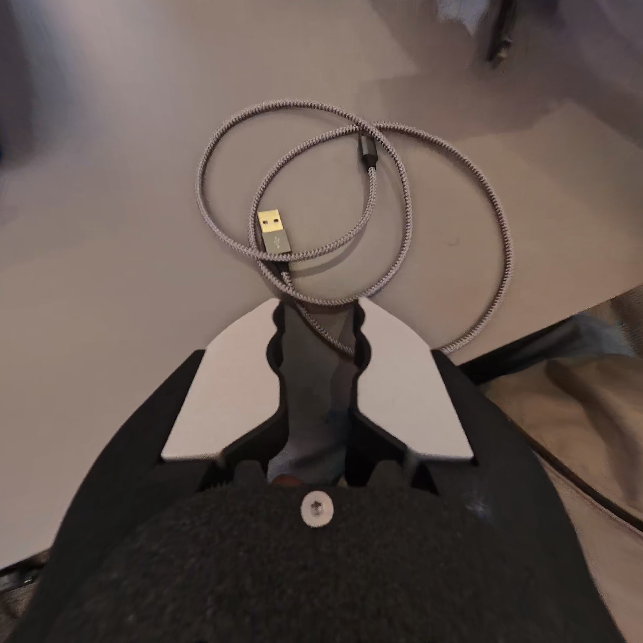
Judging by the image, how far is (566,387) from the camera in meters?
0.235

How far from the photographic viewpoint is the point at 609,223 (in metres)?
0.170

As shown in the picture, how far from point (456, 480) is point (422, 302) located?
11.1cm

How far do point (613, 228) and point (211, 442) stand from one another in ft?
0.822

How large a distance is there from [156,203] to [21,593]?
0.784 ft

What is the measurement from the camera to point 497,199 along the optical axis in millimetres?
163

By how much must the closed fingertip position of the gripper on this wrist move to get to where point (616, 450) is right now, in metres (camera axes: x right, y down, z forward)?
(0.196, 0.095, 0.035)

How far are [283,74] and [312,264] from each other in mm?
121

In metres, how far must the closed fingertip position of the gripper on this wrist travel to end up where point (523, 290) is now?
0.123

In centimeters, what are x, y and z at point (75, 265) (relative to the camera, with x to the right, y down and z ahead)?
(-12.8, -2.9, 14.1)

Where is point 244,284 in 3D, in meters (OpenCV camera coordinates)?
(-0.042, -0.020, 0.147)

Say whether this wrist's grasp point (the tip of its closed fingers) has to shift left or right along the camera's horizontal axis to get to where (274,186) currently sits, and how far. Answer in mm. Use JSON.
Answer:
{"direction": "left", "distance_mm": 26}

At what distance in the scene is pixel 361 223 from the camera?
14.3 centimetres

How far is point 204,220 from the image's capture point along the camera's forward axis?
0.491 feet

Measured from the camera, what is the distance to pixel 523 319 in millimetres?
157

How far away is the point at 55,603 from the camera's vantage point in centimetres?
4.2

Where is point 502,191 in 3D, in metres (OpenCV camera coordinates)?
(0.112, -0.080, 0.167)

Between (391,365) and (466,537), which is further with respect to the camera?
(391,365)

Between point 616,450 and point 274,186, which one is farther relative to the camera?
point 616,450

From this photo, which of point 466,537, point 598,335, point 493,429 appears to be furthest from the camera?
point 598,335

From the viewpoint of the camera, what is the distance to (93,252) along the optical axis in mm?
142

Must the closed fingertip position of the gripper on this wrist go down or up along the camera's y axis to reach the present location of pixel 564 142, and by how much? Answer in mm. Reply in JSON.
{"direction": "up", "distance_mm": 107}

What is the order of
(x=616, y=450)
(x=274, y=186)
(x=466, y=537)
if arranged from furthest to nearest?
(x=616, y=450) > (x=274, y=186) > (x=466, y=537)

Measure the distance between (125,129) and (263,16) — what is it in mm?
112

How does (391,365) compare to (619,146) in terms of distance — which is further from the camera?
(619,146)

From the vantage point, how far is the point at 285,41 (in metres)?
0.168

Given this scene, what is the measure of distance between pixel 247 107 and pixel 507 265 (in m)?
0.180
